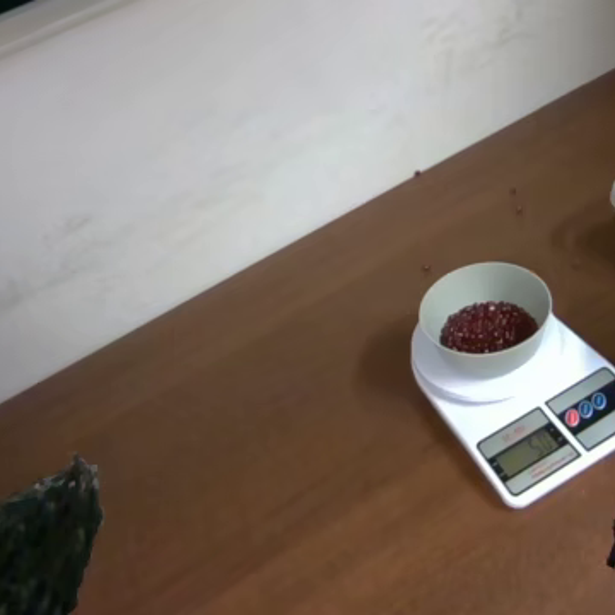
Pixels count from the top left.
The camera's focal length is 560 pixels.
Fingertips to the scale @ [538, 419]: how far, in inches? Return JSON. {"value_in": 16.7}
